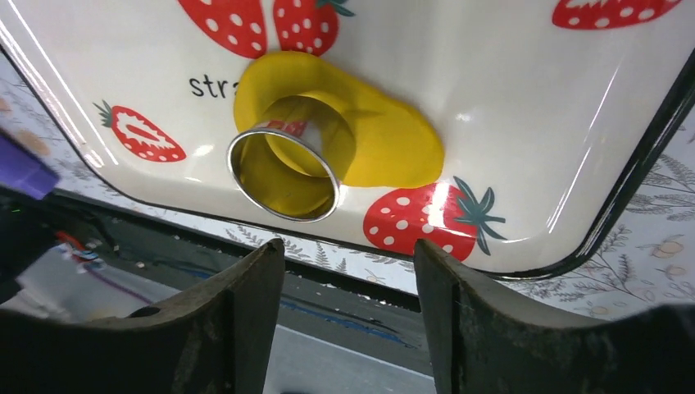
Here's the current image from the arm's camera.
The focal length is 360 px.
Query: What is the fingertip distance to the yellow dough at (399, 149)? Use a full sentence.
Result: The yellow dough at (399, 149) sits 2.5 in from the gripper's fingertips.
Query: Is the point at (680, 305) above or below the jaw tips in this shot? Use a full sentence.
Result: In the shot, the point at (680, 305) is below the jaw tips.
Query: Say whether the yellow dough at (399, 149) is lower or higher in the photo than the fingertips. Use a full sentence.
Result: The yellow dough at (399, 149) is higher in the photo.
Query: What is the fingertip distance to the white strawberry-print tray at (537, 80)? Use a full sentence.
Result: The white strawberry-print tray at (537, 80) sits 4.1 in from the gripper's fingertips.
